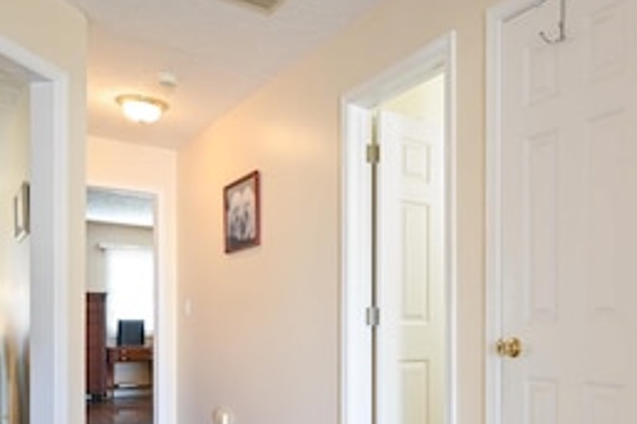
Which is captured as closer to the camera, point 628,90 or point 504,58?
point 628,90

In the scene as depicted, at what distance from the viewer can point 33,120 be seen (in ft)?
10.1

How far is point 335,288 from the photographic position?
2.90 meters

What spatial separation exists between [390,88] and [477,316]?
1.17 meters

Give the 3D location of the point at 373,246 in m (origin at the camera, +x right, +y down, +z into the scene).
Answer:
(0.28, 0.18, 2.87)

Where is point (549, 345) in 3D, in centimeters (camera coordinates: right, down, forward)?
(72, 41, 175)

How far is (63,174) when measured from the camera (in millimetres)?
2993

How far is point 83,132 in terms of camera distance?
3202 mm

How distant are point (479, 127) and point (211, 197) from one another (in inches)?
104

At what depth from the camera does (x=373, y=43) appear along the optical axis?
291cm

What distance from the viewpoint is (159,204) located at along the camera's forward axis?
202 inches

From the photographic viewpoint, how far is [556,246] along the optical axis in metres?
1.79

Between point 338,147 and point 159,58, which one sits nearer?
point 338,147

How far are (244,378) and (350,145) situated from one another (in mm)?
1685

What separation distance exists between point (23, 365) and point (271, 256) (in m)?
1.69

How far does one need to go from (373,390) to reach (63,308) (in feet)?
4.59

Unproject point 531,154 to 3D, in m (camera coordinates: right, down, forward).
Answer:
(0.70, -0.18, 1.93)

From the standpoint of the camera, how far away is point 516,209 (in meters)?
1.95

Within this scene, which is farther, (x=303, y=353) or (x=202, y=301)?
(x=202, y=301)

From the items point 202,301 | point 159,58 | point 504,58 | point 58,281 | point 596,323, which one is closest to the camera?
point 596,323

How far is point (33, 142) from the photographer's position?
3.06 m

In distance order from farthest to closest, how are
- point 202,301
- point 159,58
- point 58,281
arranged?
point 202,301 → point 159,58 → point 58,281

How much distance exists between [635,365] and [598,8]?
3.40 ft
